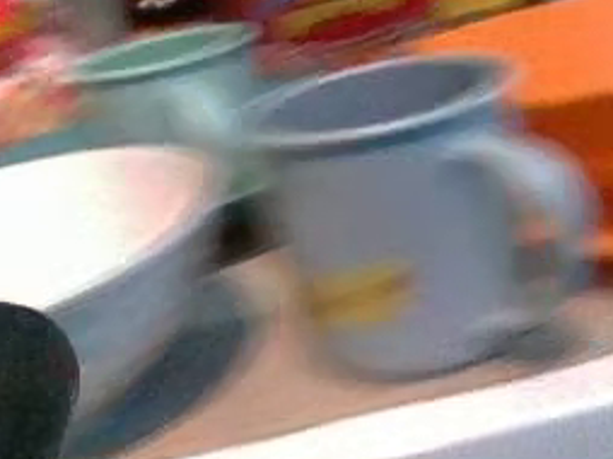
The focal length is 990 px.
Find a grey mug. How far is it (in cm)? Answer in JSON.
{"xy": [411, 196], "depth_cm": 26.2}
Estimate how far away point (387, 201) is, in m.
0.264
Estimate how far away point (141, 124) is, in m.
0.393
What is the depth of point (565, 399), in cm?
26.2
